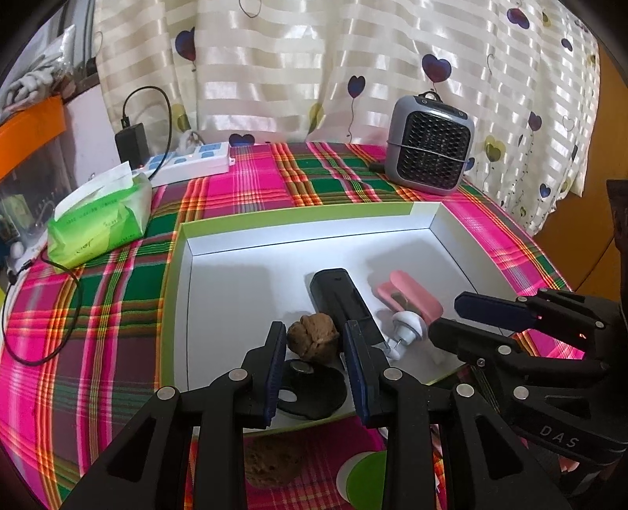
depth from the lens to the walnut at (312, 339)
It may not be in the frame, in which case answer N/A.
11.8 centimetres, roughly.
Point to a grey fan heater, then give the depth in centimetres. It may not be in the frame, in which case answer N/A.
(427, 146), 26.3 centimetres
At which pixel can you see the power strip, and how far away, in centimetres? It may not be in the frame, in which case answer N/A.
(192, 165), 27.9 centimetres
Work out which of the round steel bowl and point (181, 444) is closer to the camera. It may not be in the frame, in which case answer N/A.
N/A
